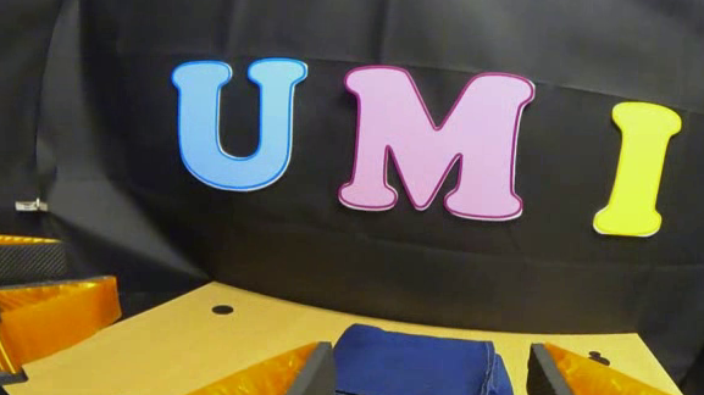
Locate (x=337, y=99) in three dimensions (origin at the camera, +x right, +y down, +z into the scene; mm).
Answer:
(-34, -223, 766)

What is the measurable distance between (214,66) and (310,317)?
698 mm

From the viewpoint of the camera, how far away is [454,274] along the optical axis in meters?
0.787

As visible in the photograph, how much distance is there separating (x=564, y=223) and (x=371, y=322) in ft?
1.668

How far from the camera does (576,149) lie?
2.133ft

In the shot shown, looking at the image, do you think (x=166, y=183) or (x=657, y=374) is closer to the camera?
(x=657, y=374)

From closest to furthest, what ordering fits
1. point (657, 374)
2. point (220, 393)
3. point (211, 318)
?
point (220, 393) → point (657, 374) → point (211, 318)

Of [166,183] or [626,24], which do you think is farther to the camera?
[166,183]

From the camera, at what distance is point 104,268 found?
39.39 inches

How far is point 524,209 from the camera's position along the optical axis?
0.703m

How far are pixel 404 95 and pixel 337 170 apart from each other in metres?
0.217

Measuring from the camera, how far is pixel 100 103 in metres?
0.953

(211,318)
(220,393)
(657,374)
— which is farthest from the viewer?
(211,318)

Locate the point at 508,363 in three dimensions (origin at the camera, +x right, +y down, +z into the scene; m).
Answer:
(0.296, 0.389, 0.676)

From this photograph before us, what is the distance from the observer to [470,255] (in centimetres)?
76.2

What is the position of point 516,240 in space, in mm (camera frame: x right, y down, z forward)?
(324, 102, 722)

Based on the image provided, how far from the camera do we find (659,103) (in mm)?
587

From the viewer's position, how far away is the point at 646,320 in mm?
665

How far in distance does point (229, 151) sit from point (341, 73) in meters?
0.319

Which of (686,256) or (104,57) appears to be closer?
(686,256)

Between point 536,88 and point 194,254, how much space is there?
962 mm

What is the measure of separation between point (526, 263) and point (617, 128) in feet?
1.200

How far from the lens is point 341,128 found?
0.775 meters
